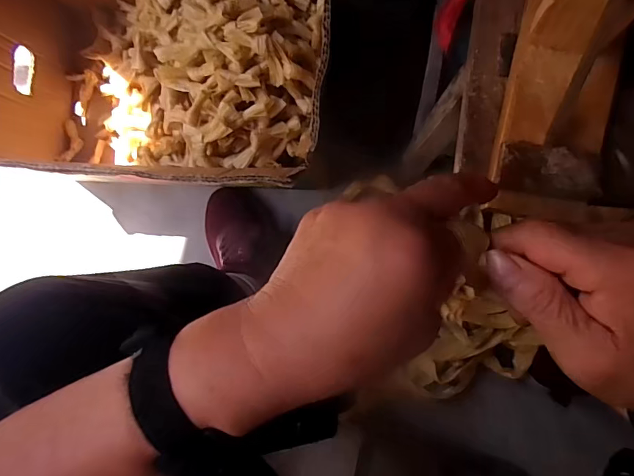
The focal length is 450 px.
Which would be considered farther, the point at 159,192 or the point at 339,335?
the point at 159,192

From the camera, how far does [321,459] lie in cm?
71.4

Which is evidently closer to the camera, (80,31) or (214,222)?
(214,222)

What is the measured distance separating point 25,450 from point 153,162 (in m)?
0.475

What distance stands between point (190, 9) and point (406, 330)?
1.628 ft

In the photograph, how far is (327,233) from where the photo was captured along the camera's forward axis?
0.638 feet

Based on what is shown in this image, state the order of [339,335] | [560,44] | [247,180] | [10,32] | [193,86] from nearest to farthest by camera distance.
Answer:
[339,335], [560,44], [247,180], [193,86], [10,32]

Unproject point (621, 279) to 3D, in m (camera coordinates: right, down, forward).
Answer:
(0.120, 0.016, 0.182)

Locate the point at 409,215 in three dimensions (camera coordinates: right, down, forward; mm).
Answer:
(37, -9, 182)

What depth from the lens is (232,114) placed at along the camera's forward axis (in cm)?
49.9

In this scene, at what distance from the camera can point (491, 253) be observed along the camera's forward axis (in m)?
0.209

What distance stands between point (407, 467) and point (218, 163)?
47.9 centimetres

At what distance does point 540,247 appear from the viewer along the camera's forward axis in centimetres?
20.4

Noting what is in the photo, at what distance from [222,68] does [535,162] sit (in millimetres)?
371

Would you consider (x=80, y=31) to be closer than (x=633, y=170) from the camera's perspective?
No

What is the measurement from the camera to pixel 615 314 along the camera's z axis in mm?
183

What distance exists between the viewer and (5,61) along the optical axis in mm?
599

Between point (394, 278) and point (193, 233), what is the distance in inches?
22.43

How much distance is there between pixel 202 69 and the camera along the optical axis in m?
0.525

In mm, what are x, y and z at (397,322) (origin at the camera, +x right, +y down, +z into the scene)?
(31, 33, 178)

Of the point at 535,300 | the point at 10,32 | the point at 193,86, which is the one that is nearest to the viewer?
the point at 535,300

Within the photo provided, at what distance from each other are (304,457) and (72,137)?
63.5 cm

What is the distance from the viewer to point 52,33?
676mm
